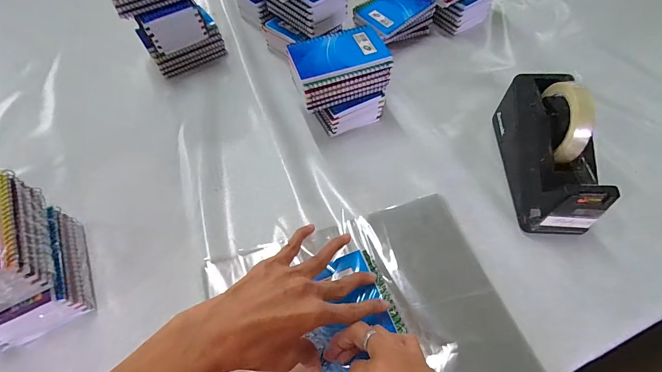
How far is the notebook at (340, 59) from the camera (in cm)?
45.2
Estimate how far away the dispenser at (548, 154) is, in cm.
40.9
